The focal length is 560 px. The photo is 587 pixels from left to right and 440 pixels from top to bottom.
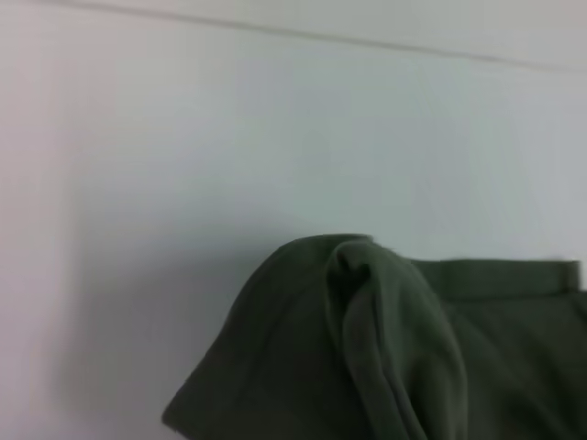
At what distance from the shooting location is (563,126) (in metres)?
0.597

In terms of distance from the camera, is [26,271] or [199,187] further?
[199,187]

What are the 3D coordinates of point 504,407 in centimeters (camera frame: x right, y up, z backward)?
(16.8, -14.2, -43.5)

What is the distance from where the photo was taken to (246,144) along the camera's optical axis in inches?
15.84

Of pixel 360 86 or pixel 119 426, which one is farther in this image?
pixel 360 86

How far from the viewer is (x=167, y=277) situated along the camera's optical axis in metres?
0.349

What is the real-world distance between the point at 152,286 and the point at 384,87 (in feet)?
0.883

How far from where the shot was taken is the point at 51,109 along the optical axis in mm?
343

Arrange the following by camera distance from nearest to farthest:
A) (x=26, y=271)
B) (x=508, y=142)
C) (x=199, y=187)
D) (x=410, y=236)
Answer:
(x=26, y=271)
(x=199, y=187)
(x=410, y=236)
(x=508, y=142)

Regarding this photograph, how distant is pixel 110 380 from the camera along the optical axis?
0.318 m

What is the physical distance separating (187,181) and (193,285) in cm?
7.0

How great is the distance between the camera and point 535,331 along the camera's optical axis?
46.6 centimetres

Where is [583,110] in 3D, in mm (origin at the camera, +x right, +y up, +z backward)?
(328, 126, -624)

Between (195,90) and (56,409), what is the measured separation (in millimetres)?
223

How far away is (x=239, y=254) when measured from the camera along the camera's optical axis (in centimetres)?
37.6

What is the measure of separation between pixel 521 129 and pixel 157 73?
0.367 metres

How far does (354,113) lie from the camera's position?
0.461 m

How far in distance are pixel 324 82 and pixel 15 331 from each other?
11.40 inches

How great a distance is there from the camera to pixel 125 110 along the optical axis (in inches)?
14.39

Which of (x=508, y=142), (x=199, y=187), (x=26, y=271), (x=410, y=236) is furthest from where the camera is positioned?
(x=508, y=142)

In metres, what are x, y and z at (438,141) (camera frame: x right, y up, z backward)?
(0.135, 0.073, -0.499)

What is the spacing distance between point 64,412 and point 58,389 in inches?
0.50

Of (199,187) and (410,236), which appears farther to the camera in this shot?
(410,236)
